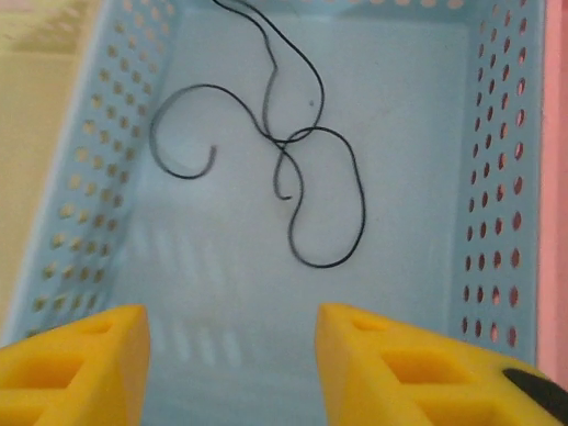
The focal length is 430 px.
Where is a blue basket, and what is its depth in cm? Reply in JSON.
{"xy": [422, 38], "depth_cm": 26.8}
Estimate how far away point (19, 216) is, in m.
0.29
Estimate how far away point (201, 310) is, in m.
0.25
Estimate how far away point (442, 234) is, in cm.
23.6
